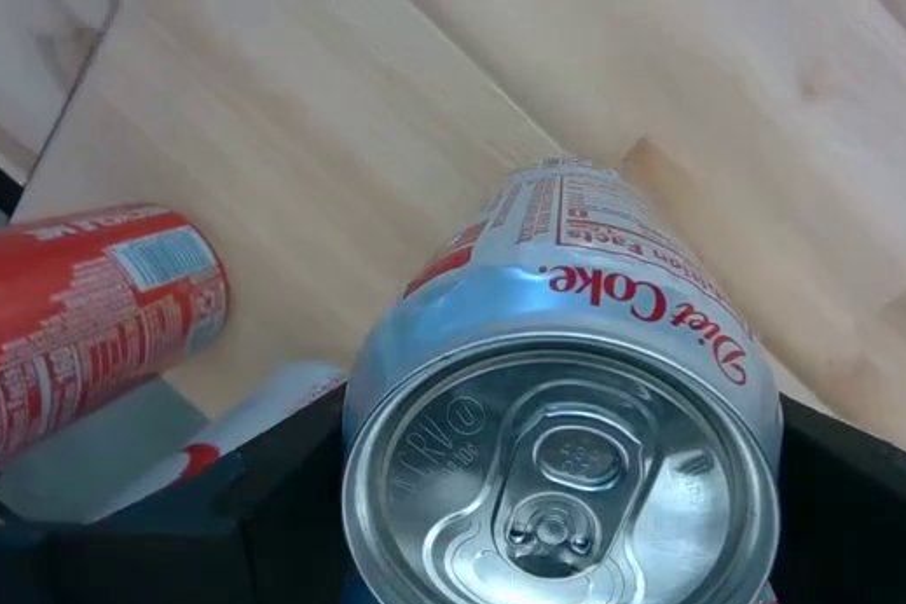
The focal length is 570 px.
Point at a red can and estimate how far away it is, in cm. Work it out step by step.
Position in the image: (91, 290)
Edges: (1, 228), (102, 404)
Span in the image = √((102 - 1)² + (404 - 228)²) = 203 px
Real span ≈ 6.0 cm
Depth = focal length · real span / span in the image = 570 · 6.0 / 203 = 16.8 cm
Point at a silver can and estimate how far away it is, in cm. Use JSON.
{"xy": [564, 426], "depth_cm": 7.3}
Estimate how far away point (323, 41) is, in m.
0.201
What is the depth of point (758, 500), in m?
0.073
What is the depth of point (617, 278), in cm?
7.4
